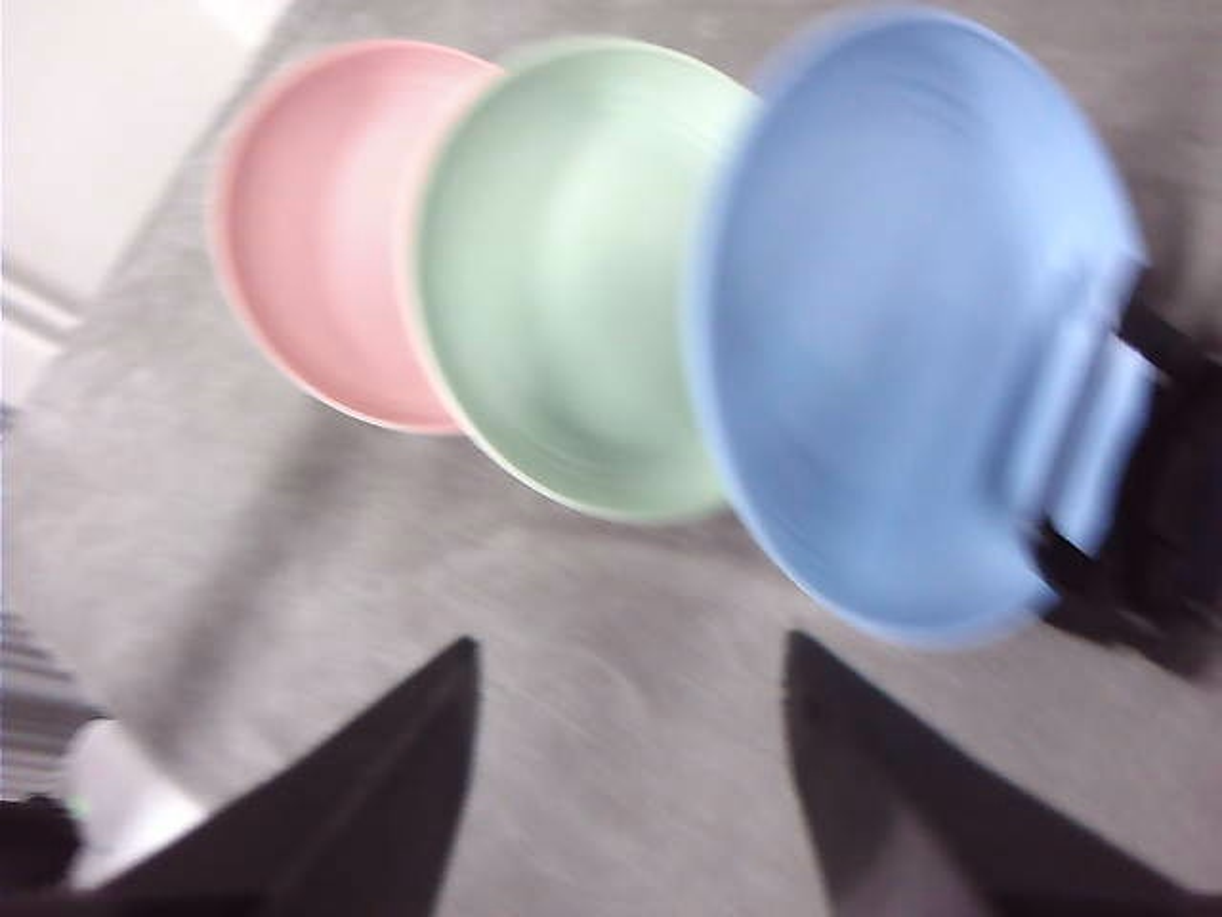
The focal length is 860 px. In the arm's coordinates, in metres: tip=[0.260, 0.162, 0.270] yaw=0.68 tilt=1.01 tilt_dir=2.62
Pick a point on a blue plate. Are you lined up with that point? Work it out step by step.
Blue plate: at (919, 258)
Going straight down, the gripper lands at: (967, 853)
Gap right in the picture ≈ 0.038 m, after correcting for the viewing angle (in raw pixels, the point is left of the landing spot)
Gap up in the picture ≈ 0.176 m
Picture right, in the arm's axes = (cos(yaw), sin(yaw)) = (cos(0.68), sin(0.68)) = (0.778, 0.629)
Picture up, in the arm's axes = (-sin(yaw), cos(yaw)) = (-0.629, 0.778)
Move = gap right × picture right + gap up × picture up = 0.038 × (0.778, 0.629) + 0.176 × (-0.629, 0.778) = (-0.081, 0.161) m
Goal = tip + move = (0.260, 0.162) + (-0.081, 0.161) = (0.179, 0.323) m
Length of the move = √((-0.081)² + 0.161²) = 0.180 m
Lined up (within 0.02 m)? 0.180 ≥ 0.02, so no
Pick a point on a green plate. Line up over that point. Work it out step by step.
Green plate: at (569, 182)
Going straight down, the gripper lands at: (967, 853)
Gap right in the picture ≈ -0.089 m
Gap up in the picture ≈ 0.251 m
Picture right, in the arm's axes = (cos(yaw), sin(yaw)) = (cos(0.68), sin(0.68)) = (0.778, 0.629)
Picture up, in the arm's axes = (-sin(yaw), cos(yaw)) = (-0.629, 0.778)
Move = gap right × picture right + gap up × picture up = -0.089 × (0.778, 0.629) + 0.251 × (-0.629, 0.778) = (-0.227, 0.139) m
Goal = tip + move = (0.260, 0.162) + (-0.227, 0.139) = (0.033, 0.301) m
Length of the move = √((-0.227)² + 0.139²) = 0.266 m
Lined up before moving (within 0.02 m)? 0.266 ≥ 0.02, so no
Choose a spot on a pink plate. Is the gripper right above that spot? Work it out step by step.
Pink plate: at (325, 163)
Going straight down, the gripper lands at: (967, 853)
Gap right in the picture ≈ -0.226 m
Gap up in the picture ≈ 0.318 m
Picture right, in the arm's axes = (cos(yaw), sin(yaw)) = (cos(0.68), sin(0.68)) = (0.778, 0.629)
Picture up, in the arm's axes = (-sin(yaw), cos(yaw)) = (-0.629, 0.778)
Move = gap right × picture right + gap up × picture up = -0.226 × (0.778, 0.629) + 0.318 × (-0.629, 0.778) = (-0.376, 0.105) m
Goal = tip + move = (0.260, 0.162) + (-0.376, 0.105) = (-0.116, 0.267) m
Length of the move = √((-0.376)² + 0.105²) = 0.390 m
Lined up (within 0.02 m)? 0.390 ≥ 0.02, so no
